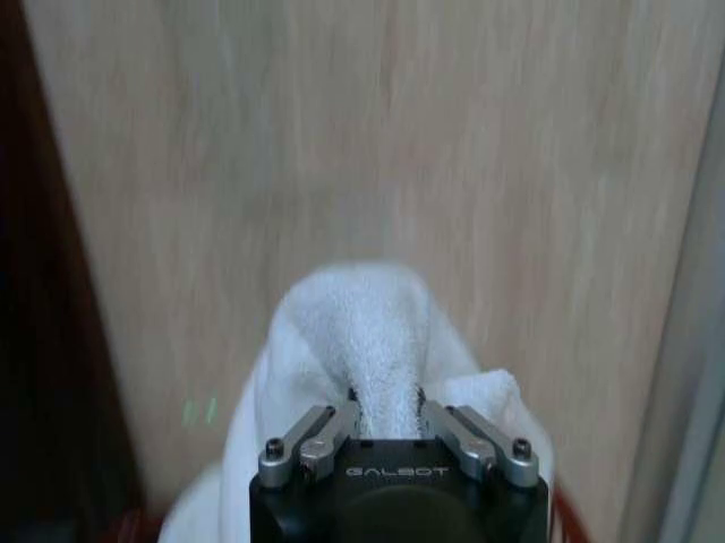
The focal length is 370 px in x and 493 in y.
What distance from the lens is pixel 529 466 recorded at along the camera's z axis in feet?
0.41
